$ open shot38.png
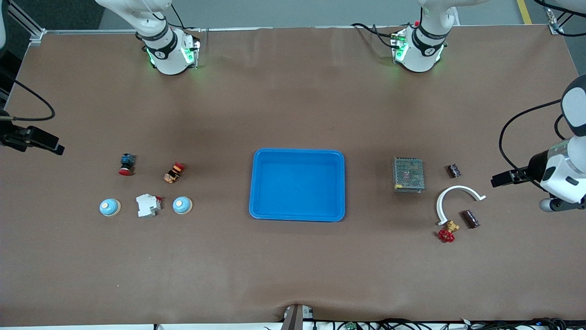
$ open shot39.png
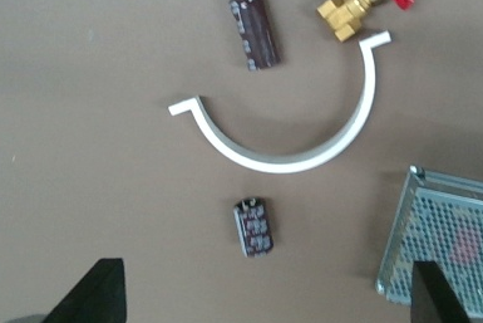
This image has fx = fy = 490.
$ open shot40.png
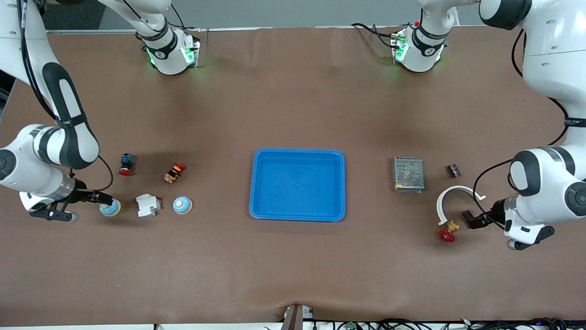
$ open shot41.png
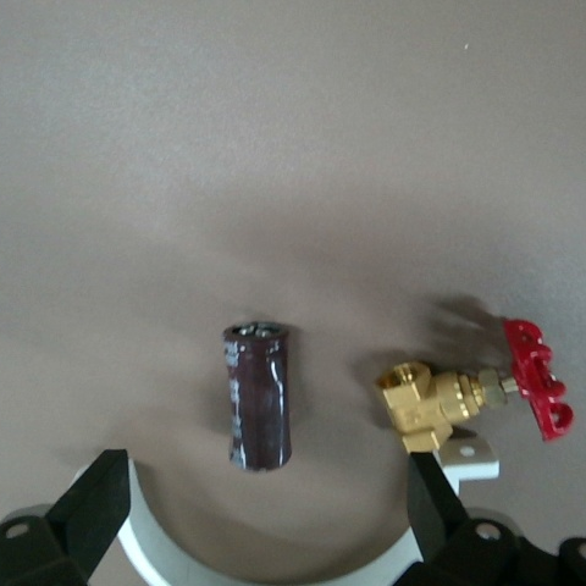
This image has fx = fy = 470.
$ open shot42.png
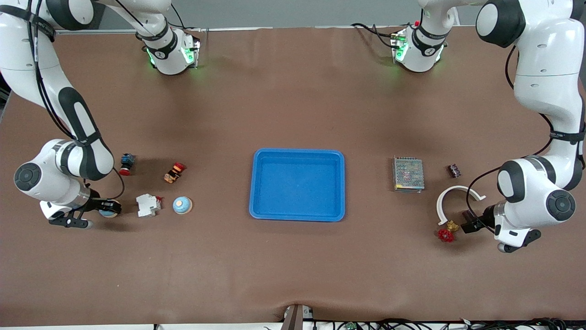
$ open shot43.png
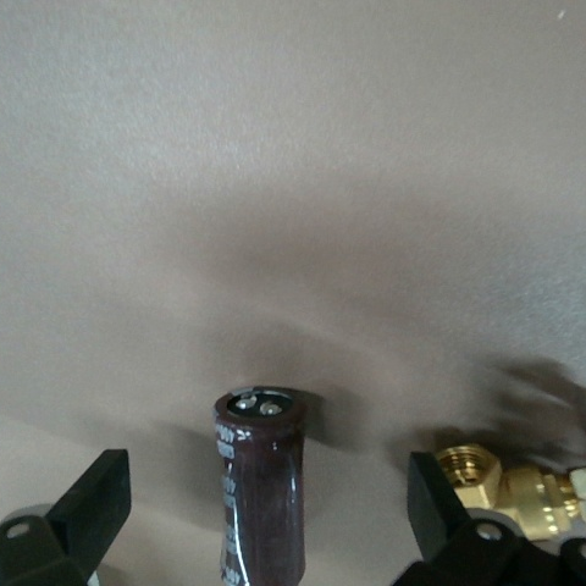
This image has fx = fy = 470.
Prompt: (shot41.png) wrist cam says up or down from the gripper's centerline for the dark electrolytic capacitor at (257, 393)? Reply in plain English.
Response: Should be up.

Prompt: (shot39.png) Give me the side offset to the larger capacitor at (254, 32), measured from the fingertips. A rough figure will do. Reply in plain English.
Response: 3 cm left or so.

